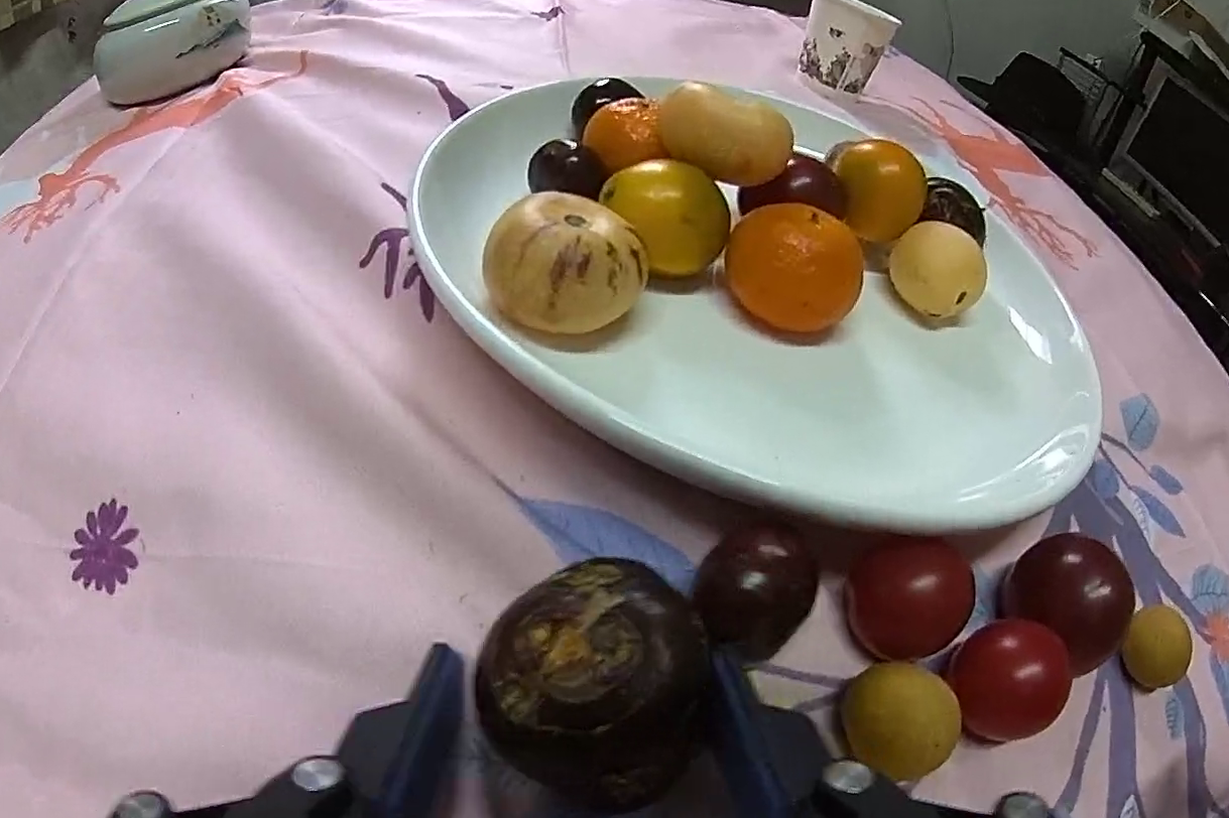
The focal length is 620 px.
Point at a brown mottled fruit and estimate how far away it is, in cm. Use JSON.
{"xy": [589, 695], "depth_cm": 10.1}
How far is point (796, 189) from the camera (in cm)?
18.9
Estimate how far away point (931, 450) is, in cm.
16.7
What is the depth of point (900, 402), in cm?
17.8
